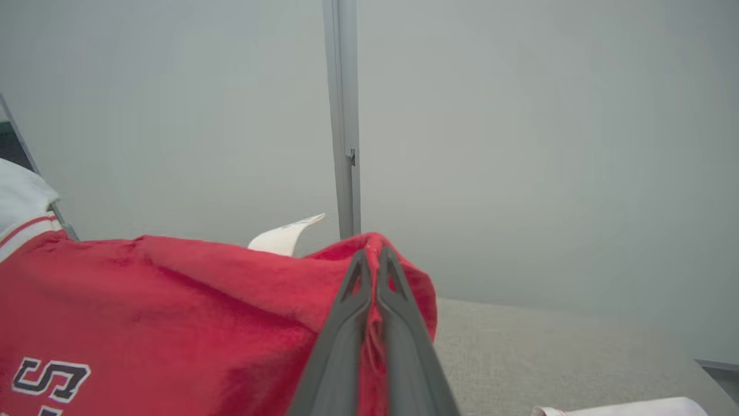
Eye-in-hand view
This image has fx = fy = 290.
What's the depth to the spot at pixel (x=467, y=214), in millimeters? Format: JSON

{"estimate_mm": 598}

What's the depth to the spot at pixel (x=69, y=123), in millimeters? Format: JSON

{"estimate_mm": 761}

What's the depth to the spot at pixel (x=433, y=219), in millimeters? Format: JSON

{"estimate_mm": 620}

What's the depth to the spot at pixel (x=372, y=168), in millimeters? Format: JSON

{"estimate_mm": 612}

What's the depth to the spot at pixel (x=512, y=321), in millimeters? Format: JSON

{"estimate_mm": 384}

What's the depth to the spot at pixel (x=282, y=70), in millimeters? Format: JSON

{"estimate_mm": 587}

